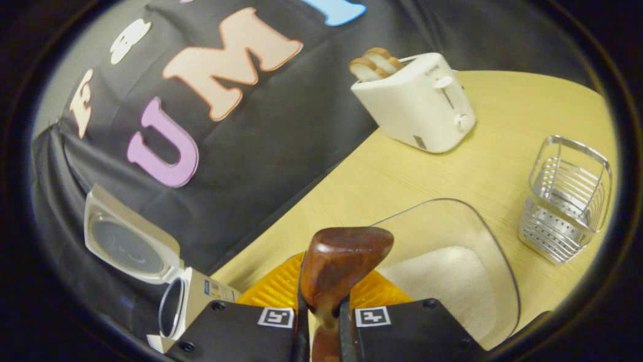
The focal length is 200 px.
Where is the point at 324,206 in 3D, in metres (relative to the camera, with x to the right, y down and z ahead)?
(0.008, 0.068, 0.450)

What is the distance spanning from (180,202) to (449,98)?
0.78 m

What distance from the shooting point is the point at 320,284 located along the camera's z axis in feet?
0.24

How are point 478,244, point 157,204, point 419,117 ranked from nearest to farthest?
point 478,244, point 419,117, point 157,204

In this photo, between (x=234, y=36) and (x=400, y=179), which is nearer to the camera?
(x=400, y=179)

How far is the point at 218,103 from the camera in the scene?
0.47m

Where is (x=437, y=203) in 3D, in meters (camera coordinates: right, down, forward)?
(0.175, 0.040, 0.257)

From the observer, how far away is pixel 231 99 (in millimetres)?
477

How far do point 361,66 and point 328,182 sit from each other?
33.1 centimetres

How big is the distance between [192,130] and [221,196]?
257mm

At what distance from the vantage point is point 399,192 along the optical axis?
329 mm

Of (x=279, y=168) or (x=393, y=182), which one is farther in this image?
(x=279, y=168)

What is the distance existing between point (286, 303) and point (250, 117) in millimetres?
550

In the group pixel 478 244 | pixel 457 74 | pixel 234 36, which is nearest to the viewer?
pixel 478 244

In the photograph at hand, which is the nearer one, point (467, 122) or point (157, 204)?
point (467, 122)

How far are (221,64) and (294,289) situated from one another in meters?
0.63

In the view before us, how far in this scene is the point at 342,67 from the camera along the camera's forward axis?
491 millimetres

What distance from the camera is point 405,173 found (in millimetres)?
351

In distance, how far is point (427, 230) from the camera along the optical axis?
23.8cm

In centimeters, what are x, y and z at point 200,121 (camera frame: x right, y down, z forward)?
(-36.1, -19.6, 48.0)

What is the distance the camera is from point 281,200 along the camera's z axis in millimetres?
637

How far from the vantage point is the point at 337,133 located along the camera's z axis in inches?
22.87

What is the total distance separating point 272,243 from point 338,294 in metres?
0.45
